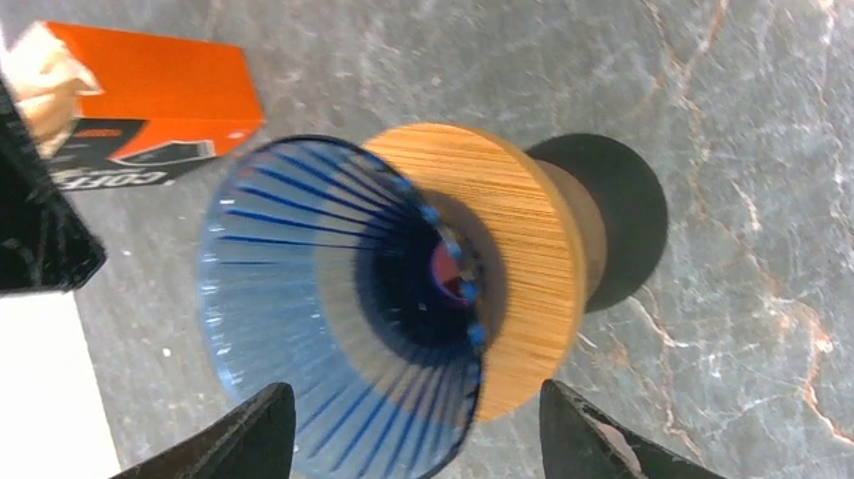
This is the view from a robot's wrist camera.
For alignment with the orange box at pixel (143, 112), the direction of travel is left.
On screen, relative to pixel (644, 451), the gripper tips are higher.
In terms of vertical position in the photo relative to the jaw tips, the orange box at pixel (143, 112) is further up.
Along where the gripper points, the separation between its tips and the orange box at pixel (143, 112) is 0.221m.
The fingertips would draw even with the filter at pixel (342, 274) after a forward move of 0.059m.
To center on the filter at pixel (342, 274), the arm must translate left.
